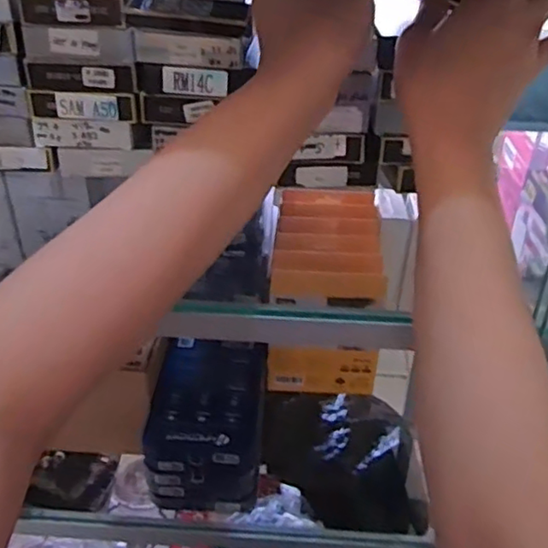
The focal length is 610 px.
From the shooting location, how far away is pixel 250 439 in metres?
0.490

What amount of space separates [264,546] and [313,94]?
0.473 metres

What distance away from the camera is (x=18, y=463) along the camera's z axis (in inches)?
10.41

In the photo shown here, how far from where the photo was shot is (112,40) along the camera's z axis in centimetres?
46.2

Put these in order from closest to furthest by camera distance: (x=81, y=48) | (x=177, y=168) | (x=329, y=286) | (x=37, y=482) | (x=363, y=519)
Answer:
1. (x=177, y=168)
2. (x=81, y=48)
3. (x=329, y=286)
4. (x=363, y=519)
5. (x=37, y=482)

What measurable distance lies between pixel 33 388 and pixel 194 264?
3.69 inches

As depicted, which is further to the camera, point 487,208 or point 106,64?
point 106,64

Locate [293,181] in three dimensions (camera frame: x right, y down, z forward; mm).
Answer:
(16, -77, 506)

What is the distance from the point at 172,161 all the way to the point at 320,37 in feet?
0.307

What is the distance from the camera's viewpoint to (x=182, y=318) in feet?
1.194

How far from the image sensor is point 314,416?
73.9 centimetres

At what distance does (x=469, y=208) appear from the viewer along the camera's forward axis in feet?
1.009

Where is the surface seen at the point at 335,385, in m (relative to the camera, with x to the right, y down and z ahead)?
(0.061, 0.112, 0.616)

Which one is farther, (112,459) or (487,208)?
(112,459)

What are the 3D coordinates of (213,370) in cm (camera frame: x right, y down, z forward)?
(-5.4, 8.7, 55.2)

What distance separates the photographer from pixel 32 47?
0.470m

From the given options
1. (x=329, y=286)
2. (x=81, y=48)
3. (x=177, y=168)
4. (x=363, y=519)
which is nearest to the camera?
(x=177, y=168)

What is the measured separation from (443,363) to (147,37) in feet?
1.053

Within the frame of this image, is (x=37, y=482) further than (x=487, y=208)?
Yes

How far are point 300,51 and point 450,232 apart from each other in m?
0.118

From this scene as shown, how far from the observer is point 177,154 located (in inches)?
11.60

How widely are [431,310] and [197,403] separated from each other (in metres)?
0.258

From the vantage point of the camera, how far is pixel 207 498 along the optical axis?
19.56 inches
